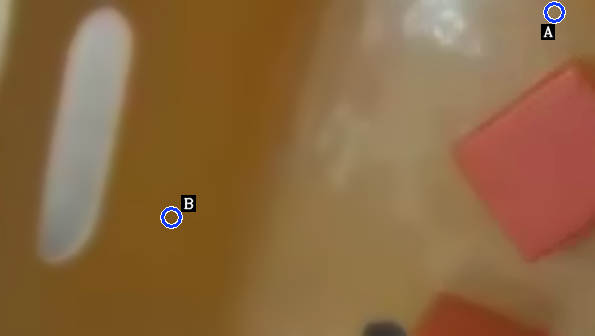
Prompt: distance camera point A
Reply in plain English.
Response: It's 6.7 in away.

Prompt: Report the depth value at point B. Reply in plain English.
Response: I'd estimate 7.3 in.

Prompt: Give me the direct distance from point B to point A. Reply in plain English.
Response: Straight line: 4.0 in.

